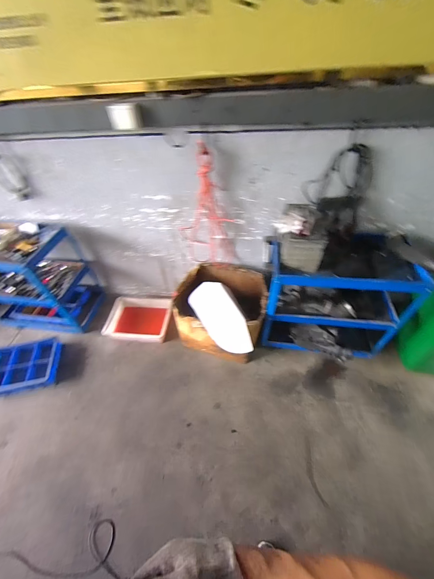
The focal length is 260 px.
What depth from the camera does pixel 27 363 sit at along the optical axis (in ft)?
5.68

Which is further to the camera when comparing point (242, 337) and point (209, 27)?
point (242, 337)

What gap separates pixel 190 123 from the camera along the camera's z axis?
1.09 m

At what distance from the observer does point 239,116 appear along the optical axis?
42.39 inches

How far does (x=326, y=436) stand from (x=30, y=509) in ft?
5.01

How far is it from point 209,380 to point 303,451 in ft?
2.09

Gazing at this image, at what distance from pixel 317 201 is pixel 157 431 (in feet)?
4.83

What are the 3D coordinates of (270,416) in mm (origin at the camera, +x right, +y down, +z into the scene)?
(304, 722, 1447)

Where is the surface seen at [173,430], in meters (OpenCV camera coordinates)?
(-0.243, 0.784, 1.419)

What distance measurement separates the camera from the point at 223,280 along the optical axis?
5.533 feet

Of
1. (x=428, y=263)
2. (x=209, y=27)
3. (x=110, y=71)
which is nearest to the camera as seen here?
(x=209, y=27)

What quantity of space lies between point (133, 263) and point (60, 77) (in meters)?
1.03

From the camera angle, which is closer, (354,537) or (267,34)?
(267,34)

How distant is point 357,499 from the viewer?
4.027 feet

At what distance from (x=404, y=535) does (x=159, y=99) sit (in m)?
2.21

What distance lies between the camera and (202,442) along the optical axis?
4.486 feet

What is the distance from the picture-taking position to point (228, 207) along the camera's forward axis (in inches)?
53.28

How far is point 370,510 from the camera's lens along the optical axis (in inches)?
47.70

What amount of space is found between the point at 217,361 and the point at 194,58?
154.2cm

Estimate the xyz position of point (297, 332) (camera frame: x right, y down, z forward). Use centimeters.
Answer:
(48.9, 26.4, 155.5)

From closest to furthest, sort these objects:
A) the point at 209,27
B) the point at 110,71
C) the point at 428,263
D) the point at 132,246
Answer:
the point at 209,27 < the point at 110,71 < the point at 428,263 < the point at 132,246

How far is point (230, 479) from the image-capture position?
1.26 meters

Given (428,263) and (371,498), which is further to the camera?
(371,498)
